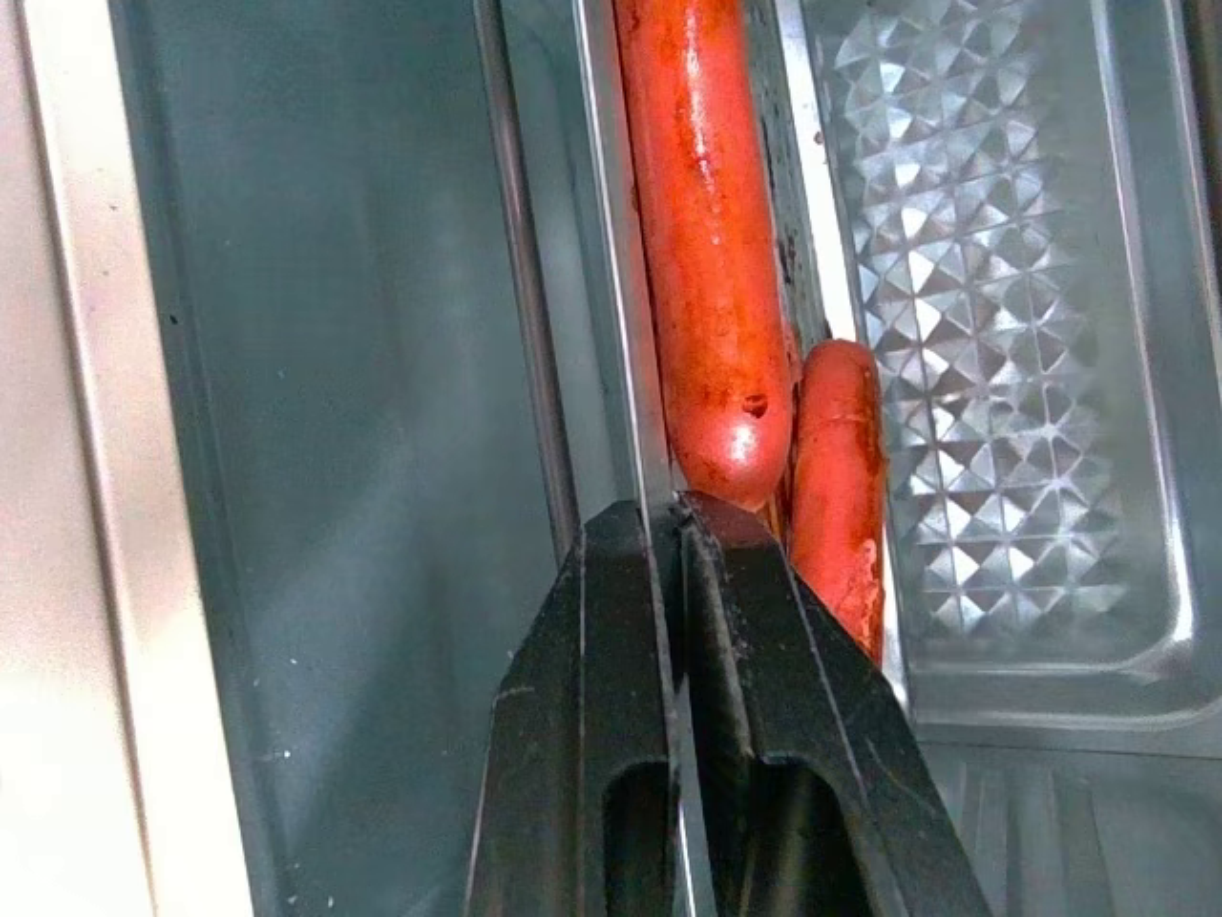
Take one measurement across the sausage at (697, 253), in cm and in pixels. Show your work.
True span: about 1.8 cm
Edges: (647, 260), (774, 244)
Span in pixels = sqrt((774 - 647)^2 + (260 - 244)^2) = 128 px
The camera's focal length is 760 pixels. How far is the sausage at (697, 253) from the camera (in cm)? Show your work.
Distance = focal length * true span / span in pixels = 760 * 1.8 / 128 = 10.7 cm
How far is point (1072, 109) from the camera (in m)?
0.21
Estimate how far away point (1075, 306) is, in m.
0.22
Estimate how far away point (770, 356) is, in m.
0.10
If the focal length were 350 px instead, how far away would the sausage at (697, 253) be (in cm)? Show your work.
Distance = focal length * true span / span in pixels = 350 * 1.8 / 128 = 4.9 cm
